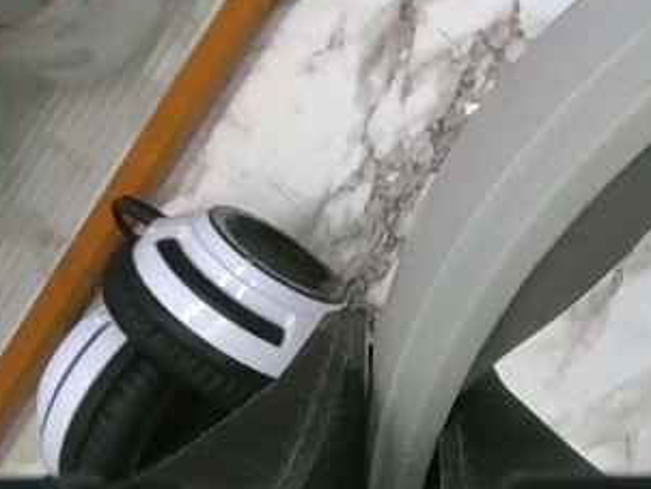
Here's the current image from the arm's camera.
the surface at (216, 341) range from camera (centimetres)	32
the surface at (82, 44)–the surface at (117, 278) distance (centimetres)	17
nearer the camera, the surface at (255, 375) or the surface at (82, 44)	surface at (255, 375)
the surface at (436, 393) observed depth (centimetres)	10
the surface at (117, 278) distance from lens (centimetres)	34
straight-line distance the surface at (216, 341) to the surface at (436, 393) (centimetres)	22
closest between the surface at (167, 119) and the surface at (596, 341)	surface at (596, 341)
